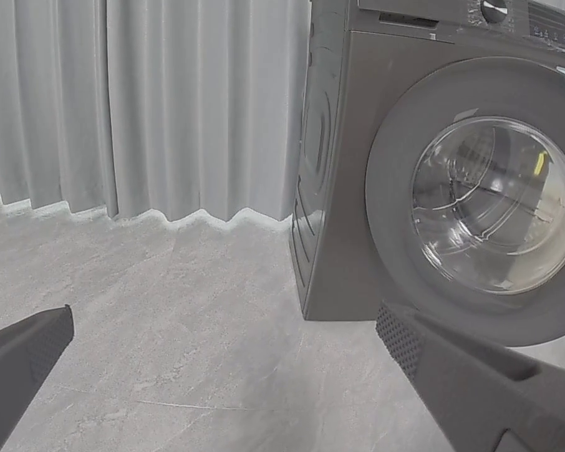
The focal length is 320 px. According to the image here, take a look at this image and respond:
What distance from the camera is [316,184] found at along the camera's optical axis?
781 millimetres

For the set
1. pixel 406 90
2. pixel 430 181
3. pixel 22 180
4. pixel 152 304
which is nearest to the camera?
pixel 406 90

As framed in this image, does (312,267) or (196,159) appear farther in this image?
(196,159)

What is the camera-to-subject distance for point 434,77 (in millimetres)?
566

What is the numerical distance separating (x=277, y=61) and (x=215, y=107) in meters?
0.26

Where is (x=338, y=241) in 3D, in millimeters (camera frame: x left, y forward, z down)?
(-125, 739, 36)

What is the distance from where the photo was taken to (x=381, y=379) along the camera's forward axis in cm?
75.6

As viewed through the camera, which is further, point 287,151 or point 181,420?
point 287,151

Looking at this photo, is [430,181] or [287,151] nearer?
[430,181]

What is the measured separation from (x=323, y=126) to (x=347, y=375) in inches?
22.64

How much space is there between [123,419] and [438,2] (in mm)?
1000

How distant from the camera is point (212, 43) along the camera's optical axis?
910 mm

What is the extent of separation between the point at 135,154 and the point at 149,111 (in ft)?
0.56

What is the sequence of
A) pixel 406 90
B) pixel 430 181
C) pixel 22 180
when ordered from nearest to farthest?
pixel 406 90 < pixel 430 181 < pixel 22 180

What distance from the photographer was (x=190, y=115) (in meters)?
1.04

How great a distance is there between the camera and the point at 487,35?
52.2cm

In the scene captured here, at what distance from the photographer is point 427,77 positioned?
56.3 cm

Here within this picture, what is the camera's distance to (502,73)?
1.885 ft

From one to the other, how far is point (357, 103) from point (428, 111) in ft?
0.48

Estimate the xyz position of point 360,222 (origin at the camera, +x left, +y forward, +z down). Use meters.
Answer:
(-0.170, 0.718, -0.005)

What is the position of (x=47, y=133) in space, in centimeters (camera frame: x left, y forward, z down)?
(87.1, 97.3, -31.2)

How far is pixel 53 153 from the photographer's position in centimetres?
102.0

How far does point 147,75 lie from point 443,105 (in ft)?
2.94
